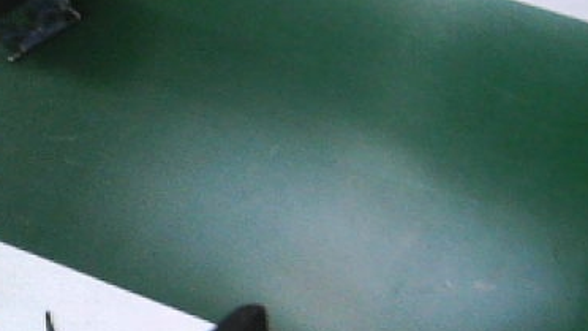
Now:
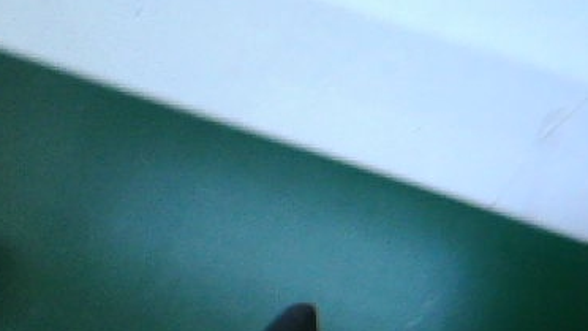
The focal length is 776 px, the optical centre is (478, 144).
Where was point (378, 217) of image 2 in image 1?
[535, 50]
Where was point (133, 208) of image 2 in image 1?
[298, 41]
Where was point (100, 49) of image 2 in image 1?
out of view
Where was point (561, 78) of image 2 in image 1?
out of view
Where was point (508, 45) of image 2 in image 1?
out of view
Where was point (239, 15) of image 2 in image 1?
out of view
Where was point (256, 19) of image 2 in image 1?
out of view
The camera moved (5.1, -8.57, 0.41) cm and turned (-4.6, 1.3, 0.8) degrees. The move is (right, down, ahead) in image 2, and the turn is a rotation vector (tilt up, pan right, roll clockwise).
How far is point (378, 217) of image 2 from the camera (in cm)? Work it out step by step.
Same point in image 1: (535, 50)
Lens distortion: small
With the camera's turn undone = (535, 50) rotated by (4.6, -1.3, -0.8) degrees = (516, -14)
Disparity in y = -14 - 217 = -231 px
Pixels from centre = -14 - 144 = -158 px
Depth = (focal length * move down - pixels from centre * move ahead) / disparity = (776 * (-8.57) - (-158) * 0.41) / (-231) = (-6650.32 - (-64.78)) / (-231) = -6585.54 / (-231) = 28.5 cm
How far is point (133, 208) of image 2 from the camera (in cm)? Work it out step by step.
Same point in image 1: (298, 41)
Lens distortion: small
With the camera's turn undone = (298, 41) rotated by (4.6, -1.3, -0.8) degrees = (275, -21)
Disparity in y = -21 - 208 = -229 px
Pixels from centre = -21 - 144 = -165 px
Depth = (focal length * move down - pixels from centre * move ahead) / disparity = (776 * (-8.57) - (-165) * 0.41) / (-229) = (-6650.32 - (-67.65)) / (-229) = -6582.67 / (-229) = 28.7 cm
